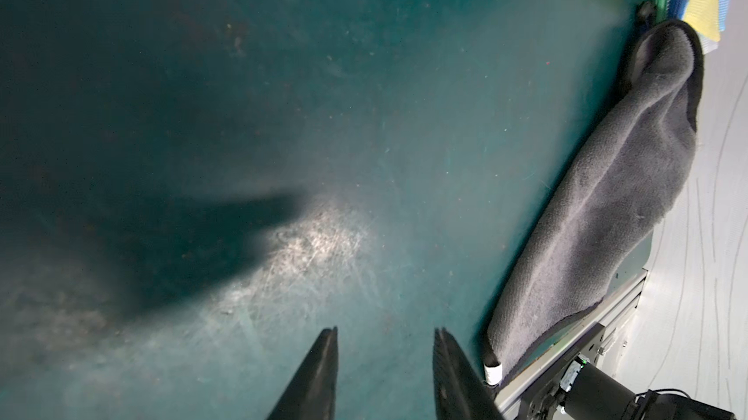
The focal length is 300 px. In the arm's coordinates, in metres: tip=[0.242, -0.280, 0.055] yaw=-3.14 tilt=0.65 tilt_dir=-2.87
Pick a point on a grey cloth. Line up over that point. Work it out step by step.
Grey cloth: pixel (622, 183)
Where the gripper would land: (328, 279)
Error right in the picture ≈ 0.268 m
Error up in the picture ≈ -0.001 m
Picture right, in the arm's axes = (cos(yaw), sin(yaw)) = (cos(-3.14), sin(-3.14)) = (-1.000, -0.002)
Picture up, in the arm's axes = (-sin(yaw), cos(yaw)) = (0.002, -1.000)
Move = error right × picture right + error up × picture up = 0.268 × (-1.000, -0.002) + (-0.001) × (0.002, -1.000) = (-0.268, 0.000) m
Goal = tip + move = (0.242, -0.280) + (-0.268, 0.000) = (-0.026, -0.280) m
Distance to move = √((-0.268)² + 0.000²) = 0.268 m
Lined up before moving (within 0.02 m)? 0.268 ≥ 0.02, so no
